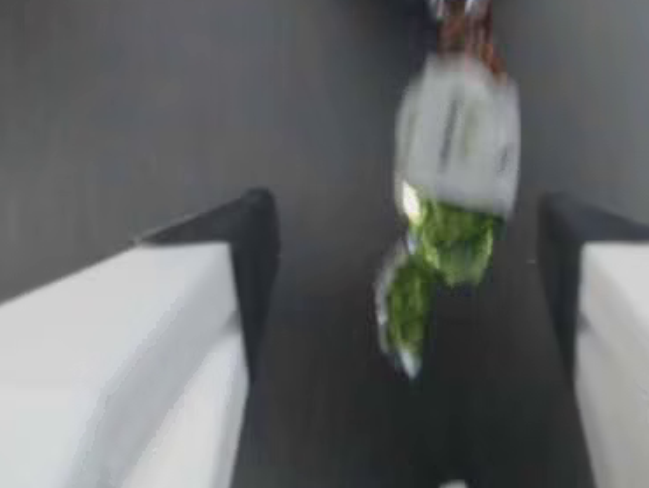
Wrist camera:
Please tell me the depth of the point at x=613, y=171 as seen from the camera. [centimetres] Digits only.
45.6

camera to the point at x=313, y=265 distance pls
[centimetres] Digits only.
44.6

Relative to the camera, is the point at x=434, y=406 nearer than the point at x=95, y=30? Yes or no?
yes

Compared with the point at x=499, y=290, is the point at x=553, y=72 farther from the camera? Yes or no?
yes

